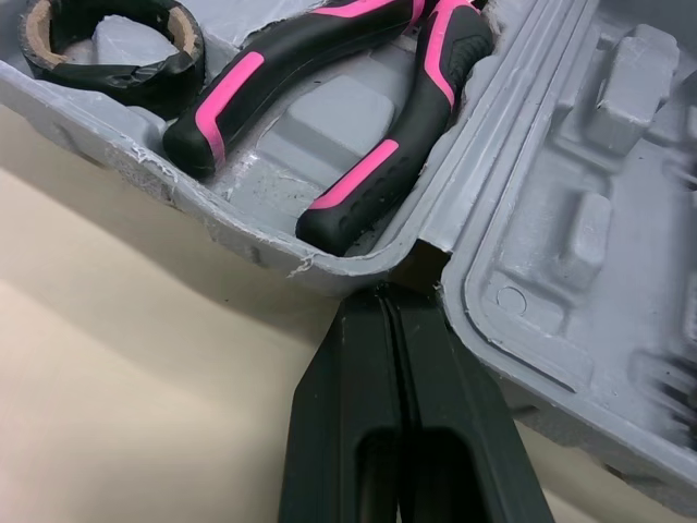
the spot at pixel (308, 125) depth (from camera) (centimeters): 10.5
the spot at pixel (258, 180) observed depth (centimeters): 10.2
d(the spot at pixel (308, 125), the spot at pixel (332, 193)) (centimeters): 2.5
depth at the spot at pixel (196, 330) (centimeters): 9.2
